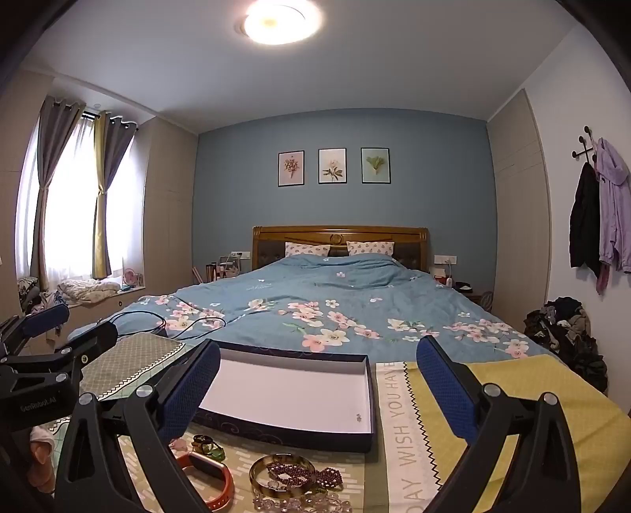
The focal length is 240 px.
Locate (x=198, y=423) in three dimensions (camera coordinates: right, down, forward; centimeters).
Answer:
(-14.5, 18.4, 23.0)

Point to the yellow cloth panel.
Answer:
(592, 421)

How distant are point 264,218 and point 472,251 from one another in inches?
90.37

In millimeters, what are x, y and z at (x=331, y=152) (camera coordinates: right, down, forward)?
(152, -1282, 2358)

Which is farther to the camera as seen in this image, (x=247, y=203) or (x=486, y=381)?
(x=247, y=203)

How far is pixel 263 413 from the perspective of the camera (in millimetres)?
271

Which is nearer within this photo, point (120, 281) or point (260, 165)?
point (120, 281)

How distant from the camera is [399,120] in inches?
84.96

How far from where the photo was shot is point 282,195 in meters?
2.524

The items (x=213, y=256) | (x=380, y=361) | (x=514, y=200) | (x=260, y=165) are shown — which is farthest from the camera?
(x=213, y=256)

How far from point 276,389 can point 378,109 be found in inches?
111.30

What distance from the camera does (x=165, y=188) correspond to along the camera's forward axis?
2.262m

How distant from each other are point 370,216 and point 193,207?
2.203 meters

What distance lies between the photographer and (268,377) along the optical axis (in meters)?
0.359

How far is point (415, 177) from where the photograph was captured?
221.5 cm

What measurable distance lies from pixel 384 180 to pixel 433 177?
530 mm

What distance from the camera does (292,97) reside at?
6.671 ft

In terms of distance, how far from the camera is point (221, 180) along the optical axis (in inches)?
104.62
